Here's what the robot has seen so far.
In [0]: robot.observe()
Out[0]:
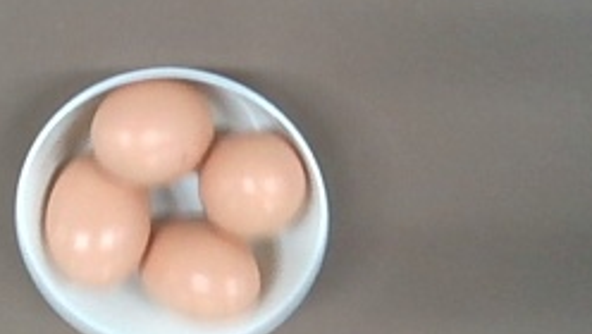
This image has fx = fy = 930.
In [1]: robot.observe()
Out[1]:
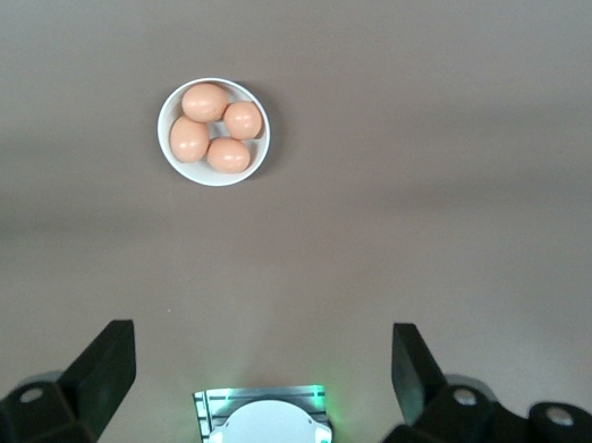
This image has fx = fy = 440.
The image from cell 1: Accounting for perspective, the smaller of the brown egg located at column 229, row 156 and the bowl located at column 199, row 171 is the brown egg.
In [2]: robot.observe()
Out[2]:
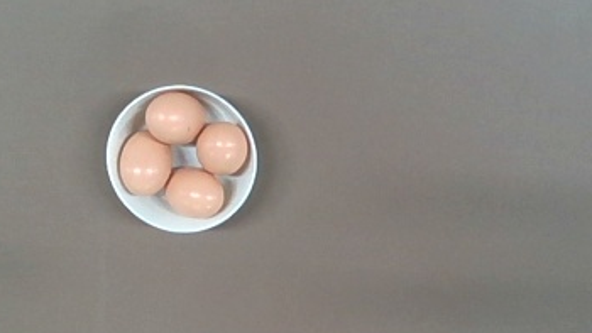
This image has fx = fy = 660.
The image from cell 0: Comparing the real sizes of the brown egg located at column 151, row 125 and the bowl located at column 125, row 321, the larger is the bowl.
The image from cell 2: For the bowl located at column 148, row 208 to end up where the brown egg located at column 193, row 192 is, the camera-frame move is 3.9 centimeters to the right, 1.3 centimeters up and 1.3 centimeters back.
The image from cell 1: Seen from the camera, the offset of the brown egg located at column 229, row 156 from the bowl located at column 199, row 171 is 3.7 centimeters to the right, 1.6 centimeters up and 1.5 centimeters back.
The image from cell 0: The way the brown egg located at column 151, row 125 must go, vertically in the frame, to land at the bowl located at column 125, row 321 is down.
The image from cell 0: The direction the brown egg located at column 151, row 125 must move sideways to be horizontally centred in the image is right.
